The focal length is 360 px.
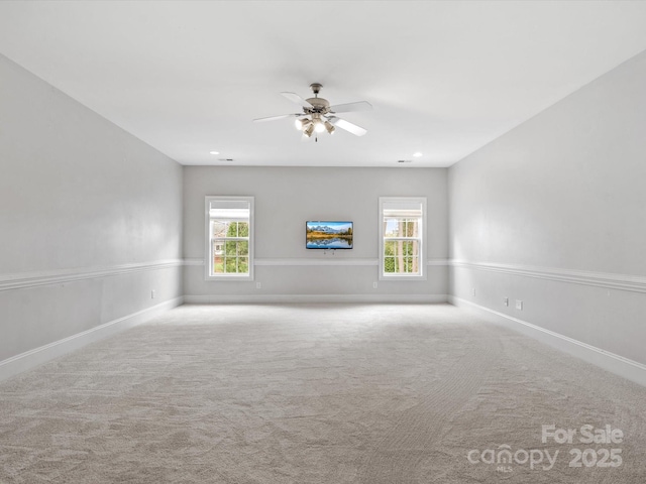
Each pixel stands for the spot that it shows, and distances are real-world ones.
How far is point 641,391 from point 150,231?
6.15m

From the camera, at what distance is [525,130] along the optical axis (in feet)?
15.2

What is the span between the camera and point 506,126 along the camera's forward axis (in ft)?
15.9

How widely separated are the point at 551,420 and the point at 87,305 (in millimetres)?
4603

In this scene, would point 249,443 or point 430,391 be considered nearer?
point 249,443

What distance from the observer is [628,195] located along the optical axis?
311 cm

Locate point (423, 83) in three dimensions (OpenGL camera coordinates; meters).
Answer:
(0.99, 1.56, -3.57)

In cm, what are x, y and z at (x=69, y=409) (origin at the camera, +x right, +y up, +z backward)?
(-170, -113, -244)

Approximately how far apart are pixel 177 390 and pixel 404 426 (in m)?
1.70

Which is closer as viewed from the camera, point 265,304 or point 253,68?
point 253,68

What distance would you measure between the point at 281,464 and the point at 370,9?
2.81 m

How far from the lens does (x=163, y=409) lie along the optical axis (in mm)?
2439

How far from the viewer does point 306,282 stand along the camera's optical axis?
728 cm

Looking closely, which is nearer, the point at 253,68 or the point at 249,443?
the point at 249,443

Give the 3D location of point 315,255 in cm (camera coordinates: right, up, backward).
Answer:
(-15, -27, -729)

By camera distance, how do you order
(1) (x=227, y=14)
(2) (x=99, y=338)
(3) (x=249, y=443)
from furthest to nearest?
(2) (x=99, y=338)
(1) (x=227, y=14)
(3) (x=249, y=443)

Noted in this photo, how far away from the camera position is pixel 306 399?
8.54 ft

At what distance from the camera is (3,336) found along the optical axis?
3059mm

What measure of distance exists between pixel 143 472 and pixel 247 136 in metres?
4.43

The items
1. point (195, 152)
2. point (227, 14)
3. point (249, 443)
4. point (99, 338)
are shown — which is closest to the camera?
point (249, 443)

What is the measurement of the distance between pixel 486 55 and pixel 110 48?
307 cm

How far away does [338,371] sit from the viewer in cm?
320

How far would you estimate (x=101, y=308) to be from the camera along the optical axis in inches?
176
